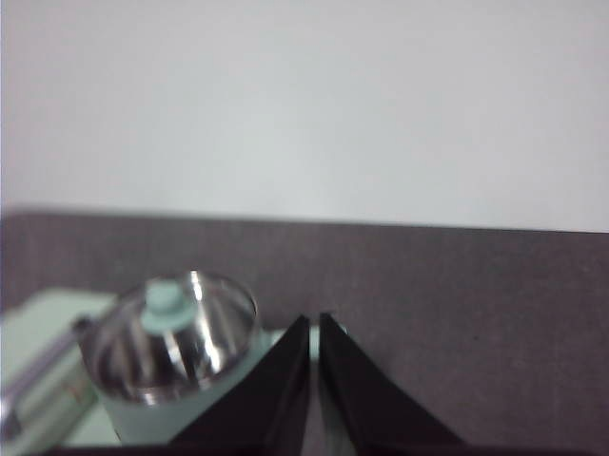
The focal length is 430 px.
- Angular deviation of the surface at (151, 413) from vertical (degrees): 0
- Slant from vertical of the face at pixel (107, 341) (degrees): 23
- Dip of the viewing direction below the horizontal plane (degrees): 30
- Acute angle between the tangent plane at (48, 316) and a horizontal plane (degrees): 2
